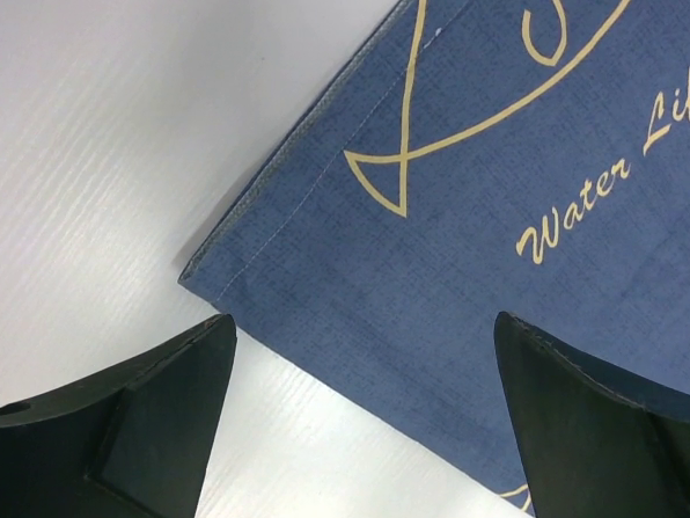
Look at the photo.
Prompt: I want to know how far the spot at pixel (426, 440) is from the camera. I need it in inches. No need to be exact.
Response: 12 inches, roughly.

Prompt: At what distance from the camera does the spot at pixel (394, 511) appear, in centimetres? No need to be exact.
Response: The spot at pixel (394, 511) sits about 31 centimetres away.

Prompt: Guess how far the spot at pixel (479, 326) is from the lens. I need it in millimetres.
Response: Its depth is about 281 millimetres.

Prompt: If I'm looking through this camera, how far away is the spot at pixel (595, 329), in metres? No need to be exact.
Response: Roughly 0.30 metres from the viewpoint.

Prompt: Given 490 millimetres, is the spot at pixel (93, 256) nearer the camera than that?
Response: yep

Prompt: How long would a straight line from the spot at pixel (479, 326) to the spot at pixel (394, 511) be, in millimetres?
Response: Roughly 149 millimetres.

